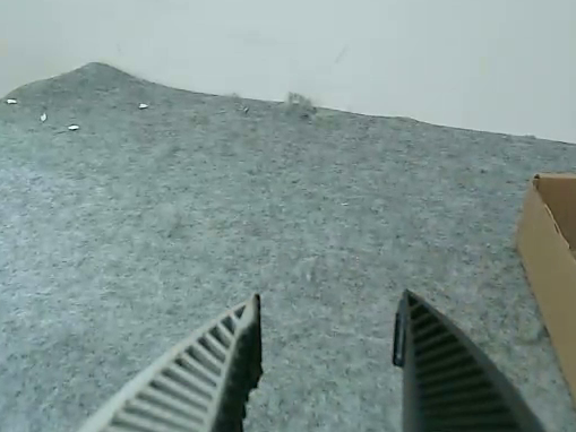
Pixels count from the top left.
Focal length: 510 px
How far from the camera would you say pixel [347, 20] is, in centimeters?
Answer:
~52.4 cm
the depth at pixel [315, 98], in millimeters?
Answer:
~584 mm
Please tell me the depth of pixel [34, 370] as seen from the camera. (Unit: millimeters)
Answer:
~293 mm
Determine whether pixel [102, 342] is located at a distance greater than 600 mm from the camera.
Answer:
No
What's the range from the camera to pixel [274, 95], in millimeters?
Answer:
~602 mm
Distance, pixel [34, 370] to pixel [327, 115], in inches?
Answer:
~14.1 in
